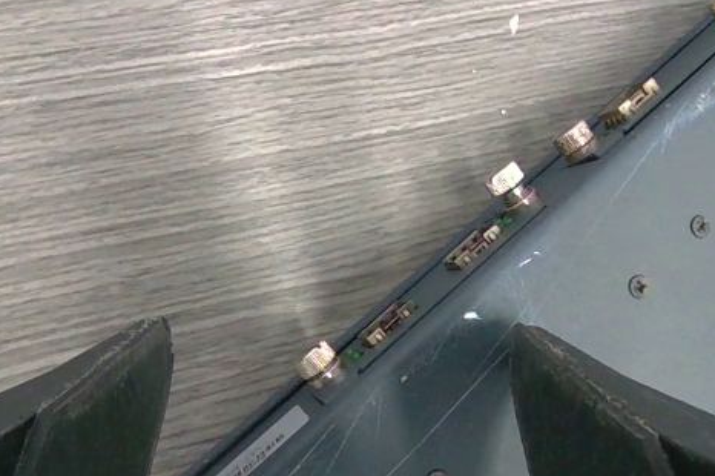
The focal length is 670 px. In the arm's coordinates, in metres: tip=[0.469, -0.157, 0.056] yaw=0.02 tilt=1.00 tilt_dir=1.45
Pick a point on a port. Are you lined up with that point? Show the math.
Port: at (401, 309)
Spot straight below the gripper: (312, 337)
Error right in the picture ≈ 0.019 m
Error up in the picture ≈ 0.008 m
Picture right, in the arm's axes = (cos(yaw), sin(yaw)) = (cos(0.02), sin(0.02)) = (1.000, 0.020)
Picture up, in the arm's axes = (-sin(yaw), cos(yaw)) = (-0.020, 1.000)
Move = error right * picture right + error up * picture up = 0.019 * (1.000, 0.020) + 0.008 * (-0.020, 1.000) = (0.019, 0.008) m
Goal = tip + move = (0.469, -0.157) + (0.019, 0.008) = (0.488, -0.149) m
Length of the move = sqrt(0.019^2 + 0.008^2) = 0.021 m
Lined up (within 0.02 m)? 0.021 >= 0.02, so no
